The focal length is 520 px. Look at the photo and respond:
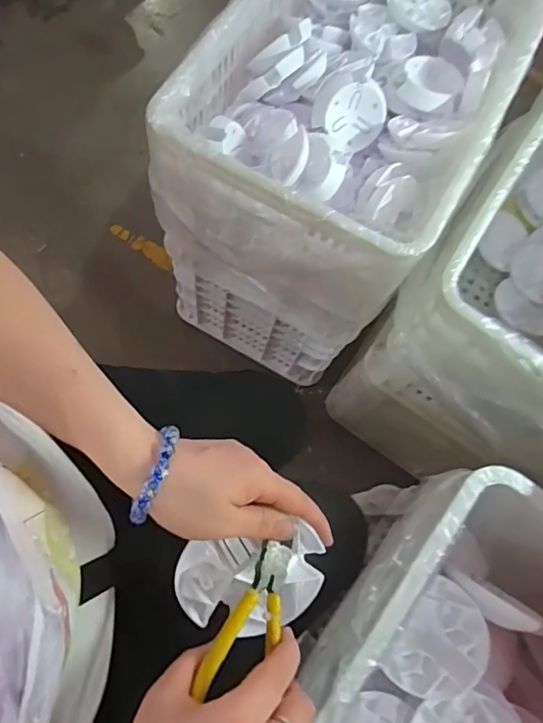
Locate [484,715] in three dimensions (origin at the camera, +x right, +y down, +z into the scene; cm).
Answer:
(19.0, 31.7, 51.5)

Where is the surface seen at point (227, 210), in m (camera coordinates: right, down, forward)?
(-0.057, -0.196, 0.660)

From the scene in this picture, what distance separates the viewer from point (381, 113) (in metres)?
0.712

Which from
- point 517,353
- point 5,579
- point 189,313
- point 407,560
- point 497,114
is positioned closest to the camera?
point 5,579

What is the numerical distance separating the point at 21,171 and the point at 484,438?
1250 millimetres

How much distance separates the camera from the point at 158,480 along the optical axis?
318 millimetres

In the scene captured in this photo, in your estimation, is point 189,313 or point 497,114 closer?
point 497,114

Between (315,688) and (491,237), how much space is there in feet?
2.574

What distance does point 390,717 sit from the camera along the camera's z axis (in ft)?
1.758

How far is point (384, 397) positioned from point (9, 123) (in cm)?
113.2

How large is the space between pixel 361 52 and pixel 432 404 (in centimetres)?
52.3

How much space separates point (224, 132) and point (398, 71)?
271 millimetres

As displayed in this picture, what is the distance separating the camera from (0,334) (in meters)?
0.298

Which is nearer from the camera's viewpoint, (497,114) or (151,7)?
(497,114)

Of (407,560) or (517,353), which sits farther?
(517,353)

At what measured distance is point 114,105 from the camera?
119.9 centimetres

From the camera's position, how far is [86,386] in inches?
12.67

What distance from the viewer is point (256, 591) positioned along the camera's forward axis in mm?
348

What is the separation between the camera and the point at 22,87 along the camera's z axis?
3.920 feet

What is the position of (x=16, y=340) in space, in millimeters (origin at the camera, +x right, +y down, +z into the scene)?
(-154, -13, 302)

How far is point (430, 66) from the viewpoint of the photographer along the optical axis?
28.92 inches

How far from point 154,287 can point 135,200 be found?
0.951 feet

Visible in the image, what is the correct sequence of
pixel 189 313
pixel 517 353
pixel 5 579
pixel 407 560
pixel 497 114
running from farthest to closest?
pixel 189 313 > pixel 497 114 > pixel 517 353 > pixel 407 560 > pixel 5 579
